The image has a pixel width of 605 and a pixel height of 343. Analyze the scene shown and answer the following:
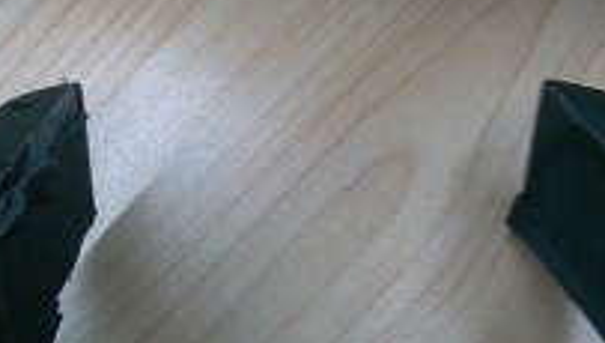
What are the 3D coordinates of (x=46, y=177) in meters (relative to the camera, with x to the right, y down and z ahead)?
(-0.031, 0.001, 0.077)

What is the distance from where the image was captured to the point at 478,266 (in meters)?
0.102

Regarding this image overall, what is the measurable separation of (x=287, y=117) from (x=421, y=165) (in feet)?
0.079

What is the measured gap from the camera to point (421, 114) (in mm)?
113

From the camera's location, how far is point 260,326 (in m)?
0.099

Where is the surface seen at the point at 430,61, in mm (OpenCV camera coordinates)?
(23, -20, 117)

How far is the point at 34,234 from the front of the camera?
0.073 metres

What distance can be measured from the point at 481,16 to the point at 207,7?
0.051 metres

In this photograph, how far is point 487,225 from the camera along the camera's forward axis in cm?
10.5

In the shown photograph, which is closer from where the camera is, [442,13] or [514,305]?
[514,305]

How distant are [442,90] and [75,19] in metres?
0.070

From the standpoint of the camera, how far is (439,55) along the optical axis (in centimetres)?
11.7

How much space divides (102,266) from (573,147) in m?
0.071

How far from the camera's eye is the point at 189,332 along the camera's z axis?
9.9 cm

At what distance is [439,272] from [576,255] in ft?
0.078

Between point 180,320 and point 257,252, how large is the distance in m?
0.016

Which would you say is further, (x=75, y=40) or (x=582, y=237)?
(x=75, y=40)

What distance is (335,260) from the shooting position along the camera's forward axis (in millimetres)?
103

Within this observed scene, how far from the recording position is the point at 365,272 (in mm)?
102

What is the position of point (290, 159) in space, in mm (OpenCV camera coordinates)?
(-2, -2, 110)

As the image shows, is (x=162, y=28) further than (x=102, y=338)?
Yes
